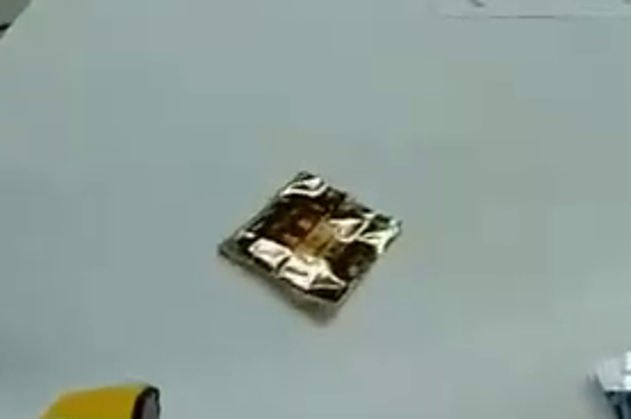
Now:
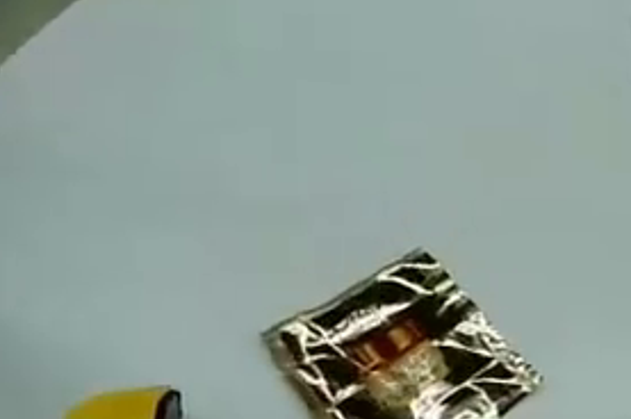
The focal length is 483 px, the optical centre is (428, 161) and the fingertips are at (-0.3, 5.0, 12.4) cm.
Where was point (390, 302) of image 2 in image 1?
[294, 204]
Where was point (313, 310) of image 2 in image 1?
[245, 225]
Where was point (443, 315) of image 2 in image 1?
[328, 203]
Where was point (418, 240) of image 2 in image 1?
[299, 168]
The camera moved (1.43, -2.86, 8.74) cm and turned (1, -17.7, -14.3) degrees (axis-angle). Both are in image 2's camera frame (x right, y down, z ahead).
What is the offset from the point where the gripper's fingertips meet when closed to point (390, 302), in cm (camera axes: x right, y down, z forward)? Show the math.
Match in image 1: (294, 204)
Lens distortion: small
With the camera's turn undone = (294, 204) rotated by (-1, 17.7, 14.3) degrees = (438, 196)
Shift in y = 196 − 302 = -106 px
Pixels from centre = 196 − 161 = 35 px
Depth = (focal length × move down − pixels from centre × move ahead) ÷ shift = (483 × (-2.86) − 35 × 8.74) ÷ (-106) = (-1381.38 − 305.9) ÷ (-106) = -1687.28 ÷ (-106) = 15.9 cm
Right of the camera ≈ -1.3 cm
Down from the camera ≈ 4.8 cm
Offset = (right, down, depth) − fingertips = (-1.3, 4.8, 15.9) − (-0.3, 5.0, 12.4) = (-1.0, -0.2, 3.5) cm
Between the fingers? no
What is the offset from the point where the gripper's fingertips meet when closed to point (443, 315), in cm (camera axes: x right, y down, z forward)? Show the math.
Match in image 1: (328, 203)
Lens distortion: small
With the camera's turn undone = (328, 203) rotated by (-1, 17.7, 14.3) degrees = (469, 204)
Shift in y = 204 − 315 = -111 px
Pixels from centre = 204 − 161 = 43 px
Depth = (focal length × move down − pixels from centre × move ahead) ÷ shift = (483 × (-2.86) − 43 × 8.74) ÷ (-111) = (-1381.38 − 375.82) ÷ (-111) = -1757.2 ÷ (-111) = 15.8 cm
Right of the camera = (x − centre x) × depth ÷ focal length = (443 − 428) × 15.8 ÷ 483 = 0.5 cm
Down from the camera = (y − centre y) × depth ÷ focal length = (315 − 161) × 15.8 ÷ 483 = 5.0 cm
Offset = (right, down, depth) − fingertips = (0.5, 5.0, 15.8) − (-0.3, 5.0, 12.4) = (0.8, 0.0, 3.4) cm
Between the fingers? no
